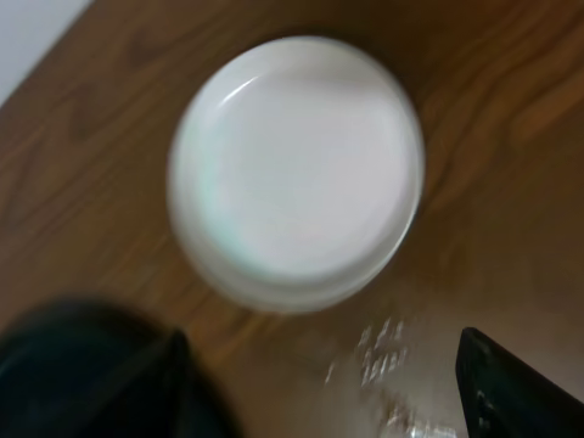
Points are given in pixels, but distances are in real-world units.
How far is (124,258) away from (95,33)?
21.0 centimetres

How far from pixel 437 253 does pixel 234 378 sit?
0.19 metres

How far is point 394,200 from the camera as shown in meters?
0.27

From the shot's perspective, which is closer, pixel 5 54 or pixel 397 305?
pixel 397 305

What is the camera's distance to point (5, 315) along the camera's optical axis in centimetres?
41.6

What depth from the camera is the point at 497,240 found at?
25.0 centimetres

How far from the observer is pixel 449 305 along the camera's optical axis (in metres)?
0.26

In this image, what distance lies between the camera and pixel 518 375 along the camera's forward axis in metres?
0.07

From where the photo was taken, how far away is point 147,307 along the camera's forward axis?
0.35m

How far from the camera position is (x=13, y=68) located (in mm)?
394

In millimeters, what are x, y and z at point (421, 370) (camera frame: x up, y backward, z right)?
(-104, -266, 89)

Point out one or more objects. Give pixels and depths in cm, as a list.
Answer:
- plates (297,170): 29.5 cm
- black tray (40,364): 38.7 cm

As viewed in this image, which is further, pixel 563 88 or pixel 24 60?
pixel 24 60

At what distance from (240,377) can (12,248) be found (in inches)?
10.83

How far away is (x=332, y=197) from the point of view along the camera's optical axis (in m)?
0.29

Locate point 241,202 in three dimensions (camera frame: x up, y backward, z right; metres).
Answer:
(0.013, -0.310, -0.038)

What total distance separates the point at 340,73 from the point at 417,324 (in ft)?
0.60

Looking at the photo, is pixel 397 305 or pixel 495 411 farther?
pixel 397 305
